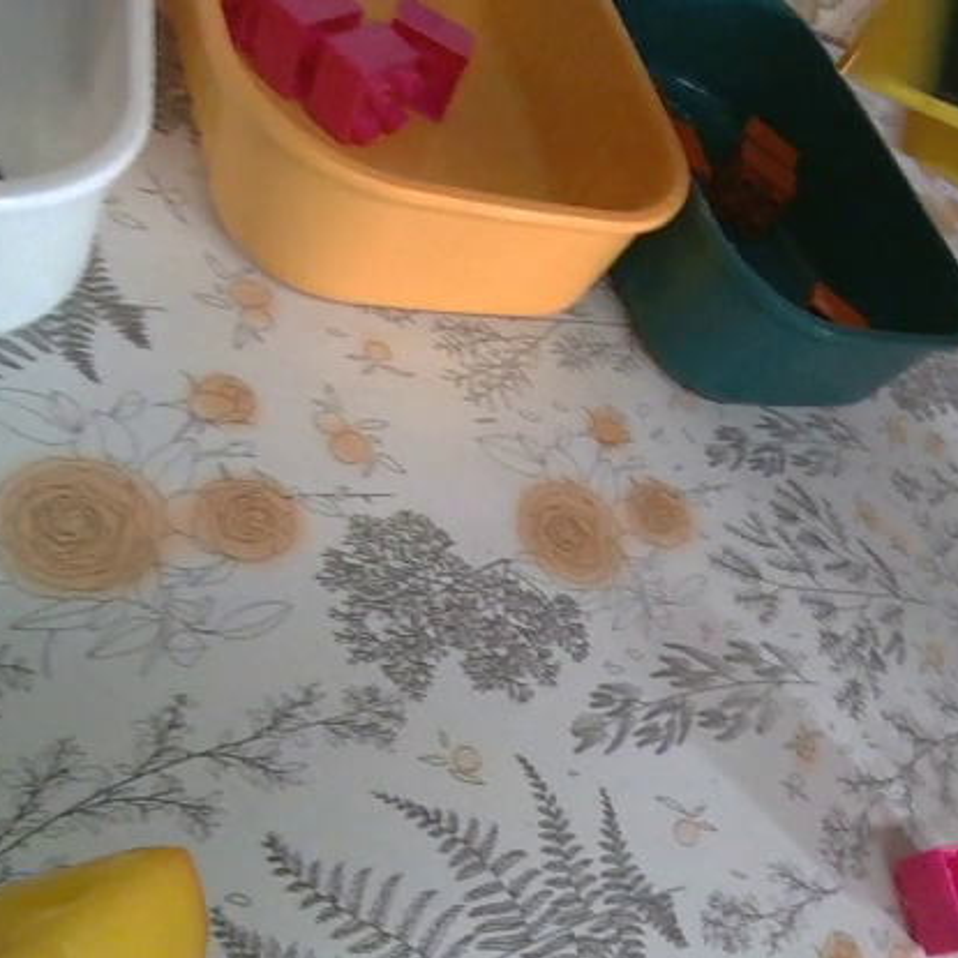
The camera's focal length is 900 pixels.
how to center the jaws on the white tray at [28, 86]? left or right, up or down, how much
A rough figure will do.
The offset is 17 cm left and 8 cm up.
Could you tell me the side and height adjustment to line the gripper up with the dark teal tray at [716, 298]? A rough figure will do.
Translate 5 cm right and 1 cm up.
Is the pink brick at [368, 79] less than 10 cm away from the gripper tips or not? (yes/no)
No.
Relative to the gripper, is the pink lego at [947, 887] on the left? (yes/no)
No.
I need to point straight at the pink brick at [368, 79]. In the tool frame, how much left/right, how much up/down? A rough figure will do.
Aligning the claw with the pink brick at [368, 79] in gripper coordinates takes 8 cm left and 9 cm up.
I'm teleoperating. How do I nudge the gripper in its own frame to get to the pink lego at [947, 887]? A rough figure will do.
In the end effector's frame, the offset from the fingertips to the pink lego at [947, 887] is 11 cm right, 15 cm down and 14 cm forward.
